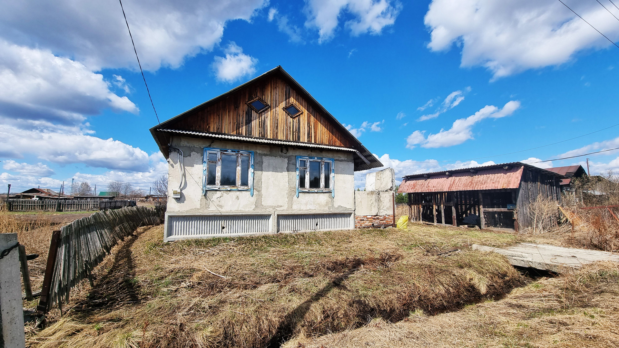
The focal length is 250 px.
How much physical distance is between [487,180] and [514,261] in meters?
9.48

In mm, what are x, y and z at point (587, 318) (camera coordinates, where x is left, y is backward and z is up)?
(-4392, -3947, -2284)

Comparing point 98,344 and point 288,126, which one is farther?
point 288,126

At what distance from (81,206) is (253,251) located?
27677 mm

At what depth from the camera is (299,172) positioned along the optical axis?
33.5ft

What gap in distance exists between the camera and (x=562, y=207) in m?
14.9

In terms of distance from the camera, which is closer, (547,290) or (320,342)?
(320,342)

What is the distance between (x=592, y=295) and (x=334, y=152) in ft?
27.3

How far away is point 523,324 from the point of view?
13.5 feet

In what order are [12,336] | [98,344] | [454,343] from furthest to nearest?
[454,343] → [98,344] → [12,336]

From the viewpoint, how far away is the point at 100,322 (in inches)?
143

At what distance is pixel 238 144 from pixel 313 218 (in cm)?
422

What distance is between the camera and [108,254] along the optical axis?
6.93 metres

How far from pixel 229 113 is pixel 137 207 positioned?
8292 mm

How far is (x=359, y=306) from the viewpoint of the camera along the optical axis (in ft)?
15.2

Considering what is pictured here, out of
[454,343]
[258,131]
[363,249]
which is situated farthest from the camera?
[258,131]

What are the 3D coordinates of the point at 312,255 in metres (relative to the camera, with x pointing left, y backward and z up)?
(-0.10, -7.29, -2.37)

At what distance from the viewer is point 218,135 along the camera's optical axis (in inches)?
343

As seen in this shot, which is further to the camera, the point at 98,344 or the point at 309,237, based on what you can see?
the point at 309,237

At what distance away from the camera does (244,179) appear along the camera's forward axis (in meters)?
9.32

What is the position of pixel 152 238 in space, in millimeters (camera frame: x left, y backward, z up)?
(5708, -9125, -2340)

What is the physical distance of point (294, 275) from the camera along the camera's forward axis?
561cm

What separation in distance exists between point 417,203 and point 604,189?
14741mm
